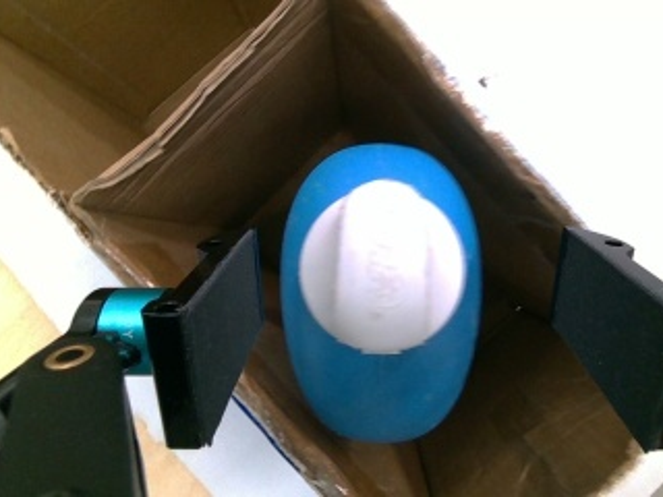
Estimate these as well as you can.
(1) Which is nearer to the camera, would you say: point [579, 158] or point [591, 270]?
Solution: point [591, 270]
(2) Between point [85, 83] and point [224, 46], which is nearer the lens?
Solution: point [85, 83]
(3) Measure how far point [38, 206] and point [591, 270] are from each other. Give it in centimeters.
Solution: 31.3
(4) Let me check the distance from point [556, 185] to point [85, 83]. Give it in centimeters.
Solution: 27.1
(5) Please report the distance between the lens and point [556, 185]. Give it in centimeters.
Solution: 27.0
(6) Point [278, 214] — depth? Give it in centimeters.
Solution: 28.1
